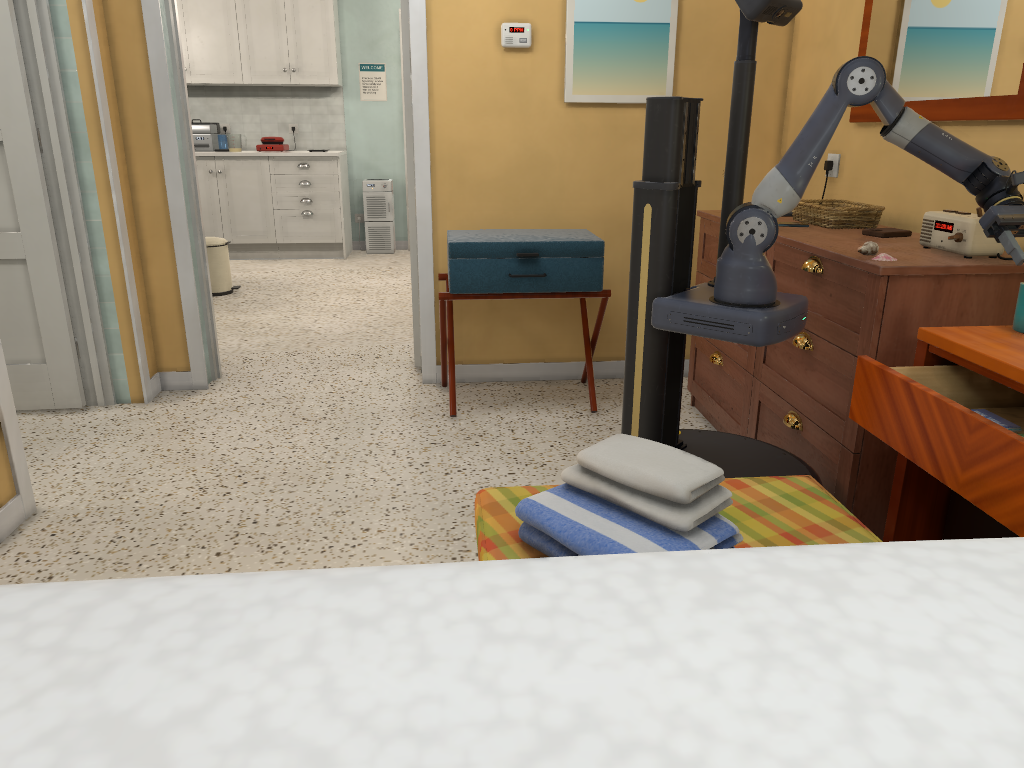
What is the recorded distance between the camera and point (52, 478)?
2.523 meters

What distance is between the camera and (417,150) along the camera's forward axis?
315.5 cm

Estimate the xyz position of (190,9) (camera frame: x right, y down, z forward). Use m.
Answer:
(-2.637, -3.072, 6.292)

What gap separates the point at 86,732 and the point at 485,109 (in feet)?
9.968

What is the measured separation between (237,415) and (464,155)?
1.412 meters

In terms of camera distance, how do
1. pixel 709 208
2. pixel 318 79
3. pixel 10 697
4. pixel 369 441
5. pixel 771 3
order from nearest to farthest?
1. pixel 10 697
2. pixel 771 3
3. pixel 369 441
4. pixel 709 208
5. pixel 318 79

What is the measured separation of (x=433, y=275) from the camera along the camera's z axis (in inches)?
130.85

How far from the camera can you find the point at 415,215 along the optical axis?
3400 mm

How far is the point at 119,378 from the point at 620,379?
2.159 m

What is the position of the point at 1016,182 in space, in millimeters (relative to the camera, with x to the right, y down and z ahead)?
(988, -395, 1502)

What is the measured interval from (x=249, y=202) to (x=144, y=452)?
4.343m

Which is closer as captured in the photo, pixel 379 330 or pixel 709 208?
pixel 709 208

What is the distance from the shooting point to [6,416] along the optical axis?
7.098 ft

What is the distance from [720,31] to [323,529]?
250.2 centimetres

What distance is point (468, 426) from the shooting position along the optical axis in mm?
2976

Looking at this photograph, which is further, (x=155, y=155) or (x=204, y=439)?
(x=155, y=155)

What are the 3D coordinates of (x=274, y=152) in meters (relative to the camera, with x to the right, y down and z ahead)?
(-1.996, -1.945, 6.446)

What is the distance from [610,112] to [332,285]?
304.9cm

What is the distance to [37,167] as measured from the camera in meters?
2.841

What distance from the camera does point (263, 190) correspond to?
257.50 inches

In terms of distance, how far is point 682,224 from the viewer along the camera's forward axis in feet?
6.141

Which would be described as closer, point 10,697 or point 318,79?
point 10,697

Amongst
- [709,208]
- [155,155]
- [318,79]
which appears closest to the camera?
[155,155]
